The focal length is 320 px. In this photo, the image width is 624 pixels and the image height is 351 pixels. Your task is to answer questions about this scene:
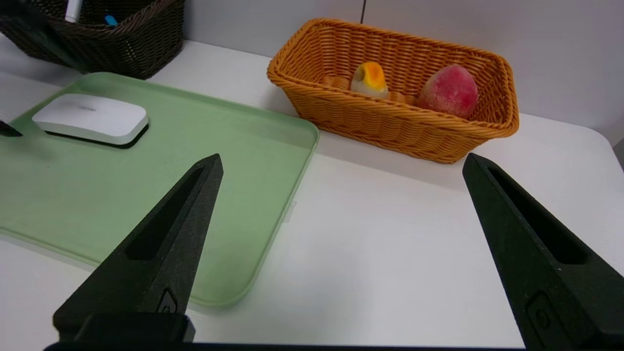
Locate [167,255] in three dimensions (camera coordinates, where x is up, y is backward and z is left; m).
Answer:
(-0.018, -0.075, 0.035)

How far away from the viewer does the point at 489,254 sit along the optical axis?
1.073 feet

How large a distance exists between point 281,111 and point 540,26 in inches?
14.53

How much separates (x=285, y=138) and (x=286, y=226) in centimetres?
13.6

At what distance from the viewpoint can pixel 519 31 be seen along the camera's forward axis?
429mm

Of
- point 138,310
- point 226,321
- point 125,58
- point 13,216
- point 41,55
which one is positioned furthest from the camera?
point 41,55

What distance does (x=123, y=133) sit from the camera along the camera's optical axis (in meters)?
0.376

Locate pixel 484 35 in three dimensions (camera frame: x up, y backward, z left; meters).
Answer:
(0.201, -0.444, -0.240)

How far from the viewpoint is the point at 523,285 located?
0.256ft

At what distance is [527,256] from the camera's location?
7.7 cm

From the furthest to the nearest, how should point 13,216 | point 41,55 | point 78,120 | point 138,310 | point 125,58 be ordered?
1. point 41,55
2. point 125,58
3. point 78,120
4. point 13,216
5. point 138,310

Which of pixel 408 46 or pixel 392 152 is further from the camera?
pixel 408 46

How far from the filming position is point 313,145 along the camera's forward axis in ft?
1.348

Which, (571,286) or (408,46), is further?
(408,46)

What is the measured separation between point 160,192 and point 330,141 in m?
0.218

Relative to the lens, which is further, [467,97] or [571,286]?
[467,97]

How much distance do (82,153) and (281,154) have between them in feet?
0.796

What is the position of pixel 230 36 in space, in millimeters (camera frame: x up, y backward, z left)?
(254, -567, 151)

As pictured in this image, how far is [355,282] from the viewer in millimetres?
298

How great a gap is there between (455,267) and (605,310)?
276 millimetres

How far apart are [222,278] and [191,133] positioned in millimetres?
214

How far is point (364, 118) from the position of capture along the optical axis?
15.05 inches

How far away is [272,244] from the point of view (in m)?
0.318
